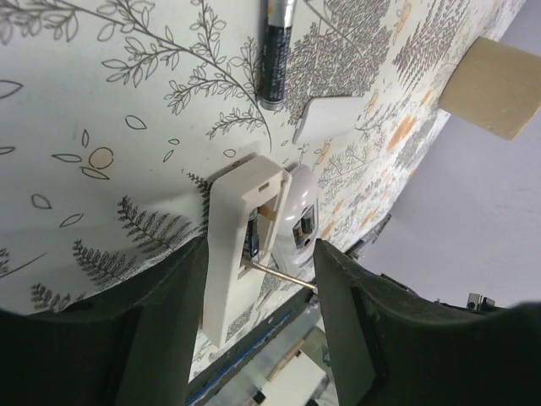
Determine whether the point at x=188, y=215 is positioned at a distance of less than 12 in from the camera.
yes
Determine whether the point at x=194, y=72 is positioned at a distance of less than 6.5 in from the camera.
yes
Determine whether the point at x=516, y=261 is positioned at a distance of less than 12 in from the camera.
no
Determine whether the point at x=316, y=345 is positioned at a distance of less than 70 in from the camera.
yes
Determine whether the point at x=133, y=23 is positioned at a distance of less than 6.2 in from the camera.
yes
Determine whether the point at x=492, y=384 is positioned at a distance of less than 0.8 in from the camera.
no
